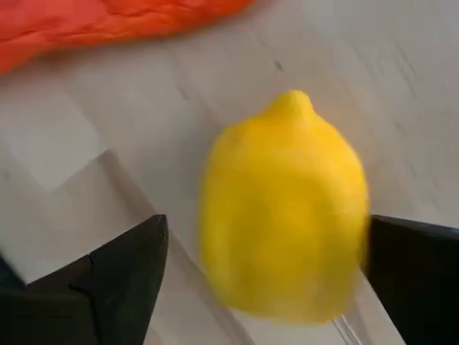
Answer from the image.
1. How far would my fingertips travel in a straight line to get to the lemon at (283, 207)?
About 18 mm from the lemon at (283, 207).
